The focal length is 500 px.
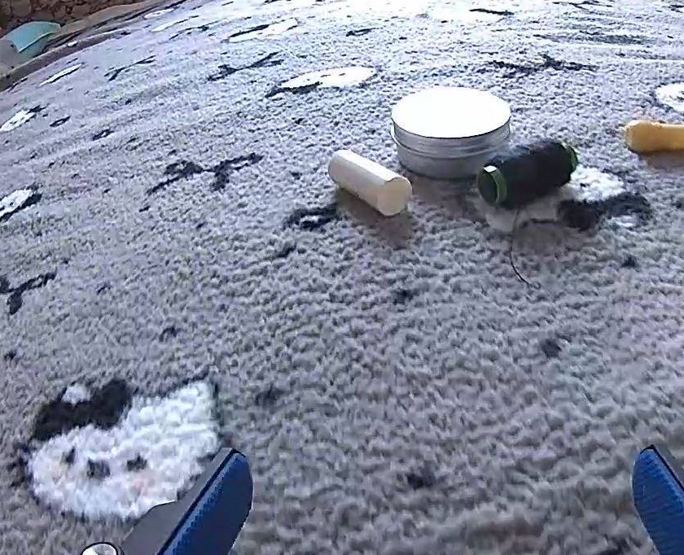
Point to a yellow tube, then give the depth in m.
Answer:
(663, 137), 0.257 m

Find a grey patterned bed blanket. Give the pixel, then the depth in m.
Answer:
(445, 360), 0.175 m

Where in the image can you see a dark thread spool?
(526, 172)

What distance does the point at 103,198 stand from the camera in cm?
33.5

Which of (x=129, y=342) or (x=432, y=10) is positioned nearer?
(x=129, y=342)

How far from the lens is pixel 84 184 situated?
1.192 ft

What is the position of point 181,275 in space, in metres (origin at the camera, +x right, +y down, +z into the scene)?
(-0.080, -0.002, 0.241)

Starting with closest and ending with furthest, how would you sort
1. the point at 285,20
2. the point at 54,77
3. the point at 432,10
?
the point at 432,10
the point at 285,20
the point at 54,77

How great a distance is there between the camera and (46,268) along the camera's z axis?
283 millimetres

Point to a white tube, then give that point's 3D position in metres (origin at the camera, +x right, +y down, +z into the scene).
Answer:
(369, 181), at (0.013, -0.047, 0.244)

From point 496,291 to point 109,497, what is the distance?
0.171 metres

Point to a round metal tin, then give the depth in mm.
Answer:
[451, 130], 256 mm

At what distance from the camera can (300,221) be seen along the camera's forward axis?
0.836ft

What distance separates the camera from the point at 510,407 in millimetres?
155

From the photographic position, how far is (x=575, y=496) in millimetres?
126

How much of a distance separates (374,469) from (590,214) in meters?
0.165

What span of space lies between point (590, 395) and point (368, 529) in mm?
86

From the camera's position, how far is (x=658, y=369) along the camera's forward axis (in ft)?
0.493

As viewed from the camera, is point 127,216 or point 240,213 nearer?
point 240,213

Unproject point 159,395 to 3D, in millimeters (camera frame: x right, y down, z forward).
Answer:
(-74, 45, 186)

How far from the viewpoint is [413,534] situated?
132 mm

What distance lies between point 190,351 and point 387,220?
4.38 inches
